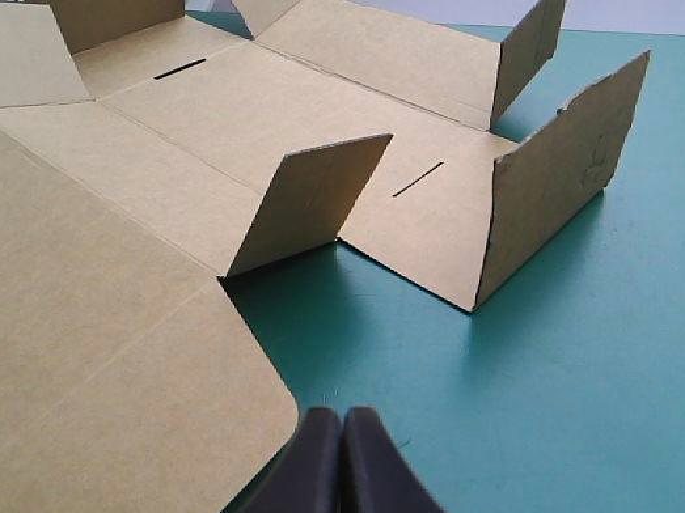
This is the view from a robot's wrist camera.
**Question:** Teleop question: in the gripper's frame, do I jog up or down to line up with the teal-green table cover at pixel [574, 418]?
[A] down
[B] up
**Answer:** [A]

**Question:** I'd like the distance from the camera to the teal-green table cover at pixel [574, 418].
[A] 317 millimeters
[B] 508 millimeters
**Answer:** [A]

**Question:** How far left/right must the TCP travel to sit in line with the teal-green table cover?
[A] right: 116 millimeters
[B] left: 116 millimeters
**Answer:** [A]

